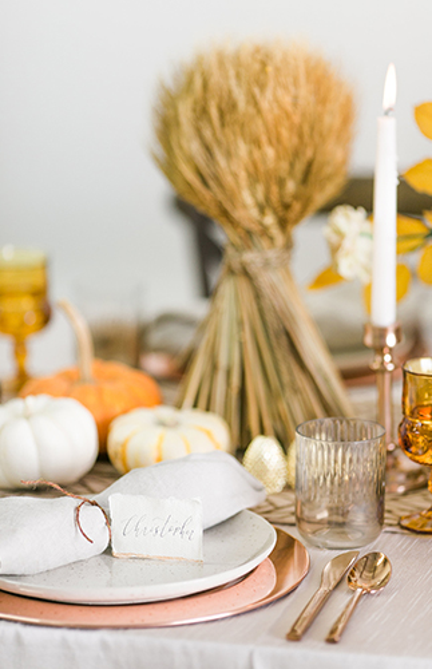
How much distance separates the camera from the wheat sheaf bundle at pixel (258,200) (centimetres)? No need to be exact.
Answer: I'd estimate 127 cm.
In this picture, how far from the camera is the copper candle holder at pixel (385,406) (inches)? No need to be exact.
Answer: Maybe 48 in.
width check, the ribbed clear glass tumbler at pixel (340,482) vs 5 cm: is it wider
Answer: Yep
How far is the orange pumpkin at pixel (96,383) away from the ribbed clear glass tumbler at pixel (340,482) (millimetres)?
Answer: roughly 394 mm
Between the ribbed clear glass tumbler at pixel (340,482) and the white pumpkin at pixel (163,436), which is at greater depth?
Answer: The white pumpkin.
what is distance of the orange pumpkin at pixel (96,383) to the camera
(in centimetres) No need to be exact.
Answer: About 139 cm from the camera.
